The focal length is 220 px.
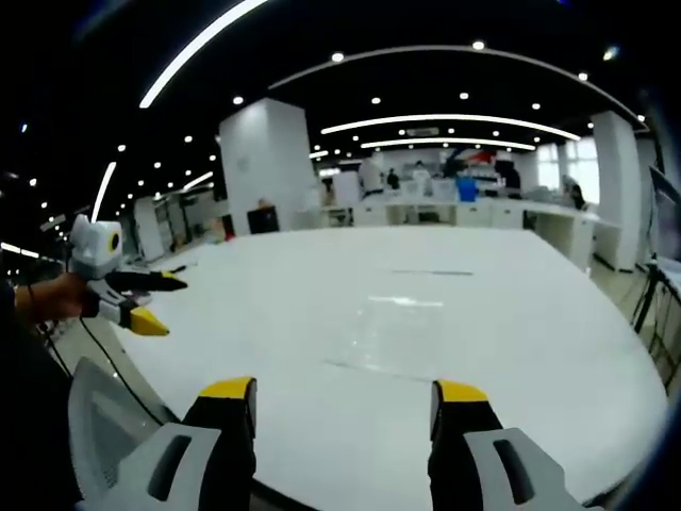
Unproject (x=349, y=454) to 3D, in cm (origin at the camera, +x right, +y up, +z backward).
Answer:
(0.8, -19.8, -18.6)

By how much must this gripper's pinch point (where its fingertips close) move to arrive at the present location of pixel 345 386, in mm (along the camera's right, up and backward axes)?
(-7, -104, -156)

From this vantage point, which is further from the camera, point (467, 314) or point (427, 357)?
point (467, 314)

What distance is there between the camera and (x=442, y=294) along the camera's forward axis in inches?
18.85

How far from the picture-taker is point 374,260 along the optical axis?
0.754 m

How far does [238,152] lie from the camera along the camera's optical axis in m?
2.542

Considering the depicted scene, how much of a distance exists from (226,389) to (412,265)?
0.641m

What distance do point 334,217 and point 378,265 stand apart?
328.7 cm

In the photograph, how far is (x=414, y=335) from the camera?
0.365 m

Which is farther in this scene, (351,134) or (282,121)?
(351,134)

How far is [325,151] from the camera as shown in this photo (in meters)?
5.342

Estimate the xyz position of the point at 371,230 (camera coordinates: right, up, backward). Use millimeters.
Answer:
(161, 223, -1193)

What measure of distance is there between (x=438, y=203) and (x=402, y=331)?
223.8 centimetres

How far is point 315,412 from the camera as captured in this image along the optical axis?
246 millimetres

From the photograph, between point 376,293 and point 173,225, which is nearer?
point 376,293

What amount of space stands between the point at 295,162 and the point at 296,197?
50.8 centimetres

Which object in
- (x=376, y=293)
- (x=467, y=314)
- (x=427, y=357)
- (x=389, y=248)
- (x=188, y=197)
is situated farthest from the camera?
(x=188, y=197)

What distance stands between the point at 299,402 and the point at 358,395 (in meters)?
0.079

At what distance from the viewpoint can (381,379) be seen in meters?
0.287

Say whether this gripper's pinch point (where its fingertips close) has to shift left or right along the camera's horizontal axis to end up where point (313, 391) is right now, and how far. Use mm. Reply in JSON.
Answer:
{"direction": "left", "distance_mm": 51}

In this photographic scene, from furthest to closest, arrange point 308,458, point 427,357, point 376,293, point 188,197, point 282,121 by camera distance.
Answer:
point 188,197 → point 282,121 → point 376,293 → point 427,357 → point 308,458

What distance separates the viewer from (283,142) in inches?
99.88

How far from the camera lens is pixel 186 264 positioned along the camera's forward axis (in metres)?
1.117

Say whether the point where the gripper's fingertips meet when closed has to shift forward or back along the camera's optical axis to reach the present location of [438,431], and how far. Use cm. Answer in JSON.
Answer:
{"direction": "back", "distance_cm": 6.2}

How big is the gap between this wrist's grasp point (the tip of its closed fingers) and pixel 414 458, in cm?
16.0

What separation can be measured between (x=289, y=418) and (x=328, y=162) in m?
6.049

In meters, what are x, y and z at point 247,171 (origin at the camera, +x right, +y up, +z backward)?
(-1.266, 1.340, -2.612)
